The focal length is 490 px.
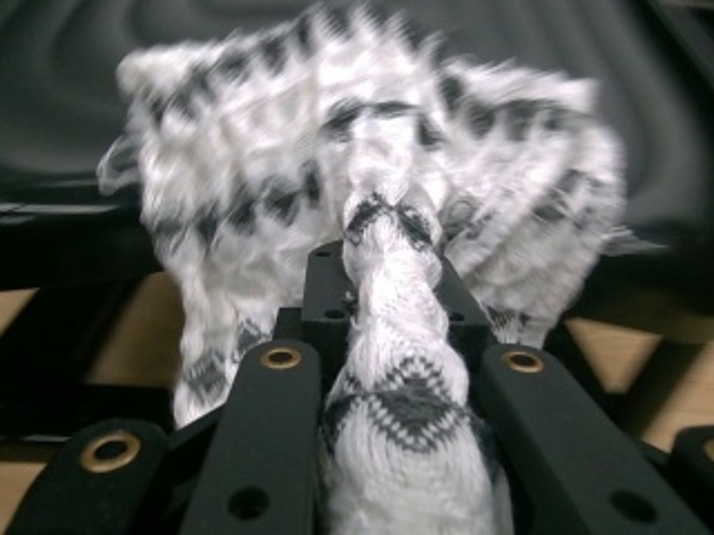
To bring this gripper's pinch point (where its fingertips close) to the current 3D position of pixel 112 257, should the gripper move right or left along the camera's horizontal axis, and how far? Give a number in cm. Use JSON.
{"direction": "left", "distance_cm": 7.6}

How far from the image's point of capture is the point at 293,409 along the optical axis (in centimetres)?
6.3

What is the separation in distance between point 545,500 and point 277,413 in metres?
0.033

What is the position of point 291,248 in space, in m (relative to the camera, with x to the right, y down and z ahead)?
(-0.017, -0.005, 0.125)

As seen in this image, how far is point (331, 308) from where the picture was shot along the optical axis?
0.289 feet

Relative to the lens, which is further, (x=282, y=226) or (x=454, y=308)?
(x=282, y=226)

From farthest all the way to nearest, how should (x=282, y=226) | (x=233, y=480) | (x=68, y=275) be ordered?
1. (x=68, y=275)
2. (x=282, y=226)
3. (x=233, y=480)

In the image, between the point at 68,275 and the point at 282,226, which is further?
the point at 68,275

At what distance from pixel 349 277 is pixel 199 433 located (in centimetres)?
4.1

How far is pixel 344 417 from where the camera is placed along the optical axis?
65mm

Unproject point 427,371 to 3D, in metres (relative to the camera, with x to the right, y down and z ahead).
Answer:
(0.010, 0.015, 0.069)

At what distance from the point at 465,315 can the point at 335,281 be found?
1.02 inches

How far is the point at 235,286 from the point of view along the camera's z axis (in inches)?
5.02

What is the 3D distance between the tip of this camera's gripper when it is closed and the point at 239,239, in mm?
39

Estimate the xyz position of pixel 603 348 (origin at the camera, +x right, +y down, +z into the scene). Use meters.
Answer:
(0.126, 0.042, 0.254)

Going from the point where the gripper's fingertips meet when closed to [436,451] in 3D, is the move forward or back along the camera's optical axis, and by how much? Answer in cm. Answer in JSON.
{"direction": "back", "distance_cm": 5.2}

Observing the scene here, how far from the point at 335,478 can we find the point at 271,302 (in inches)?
2.81

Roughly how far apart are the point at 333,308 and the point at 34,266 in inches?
4.21

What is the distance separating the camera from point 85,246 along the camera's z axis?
0.443 feet

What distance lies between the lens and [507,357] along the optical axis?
0.252 feet

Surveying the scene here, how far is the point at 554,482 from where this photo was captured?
0.179 feet

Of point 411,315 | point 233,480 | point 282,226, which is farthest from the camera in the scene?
point 282,226

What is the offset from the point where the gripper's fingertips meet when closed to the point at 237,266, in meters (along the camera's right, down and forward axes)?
(-0.035, -0.007, 0.013)

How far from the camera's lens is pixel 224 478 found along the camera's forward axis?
52 mm

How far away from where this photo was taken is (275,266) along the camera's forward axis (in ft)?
0.411

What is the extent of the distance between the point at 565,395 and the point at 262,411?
0.135 ft

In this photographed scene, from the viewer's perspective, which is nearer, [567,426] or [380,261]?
[567,426]
